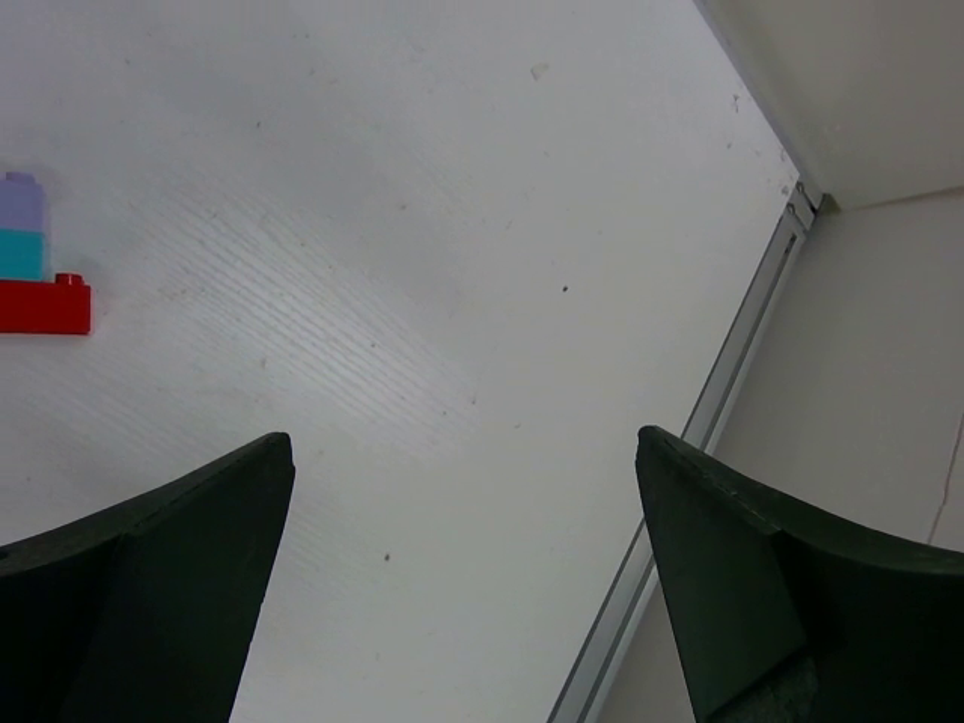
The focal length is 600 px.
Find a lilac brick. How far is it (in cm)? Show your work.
Pixel: (21, 195)
Opposite edges: (22, 173), (22, 229)
Size in pixels = 229 - 173 = 56 px
Real size ≈ 2.2 cm
Depth = focal length · real size / size in pixels = 600 · 2.2 / 56 = 23.6 cm
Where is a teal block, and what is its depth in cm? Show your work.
Pixel: (21, 247)
Opposite edges: (22, 231), (22, 279)
Size in pixels = 279 - 231 = 48 px
Real size ≈ 1.9 cm
Depth = focal length · real size / size in pixels = 600 · 1.9 / 48 = 23.8 cm
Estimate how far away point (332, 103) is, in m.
0.32
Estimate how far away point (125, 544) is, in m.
0.08
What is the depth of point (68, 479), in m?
0.26
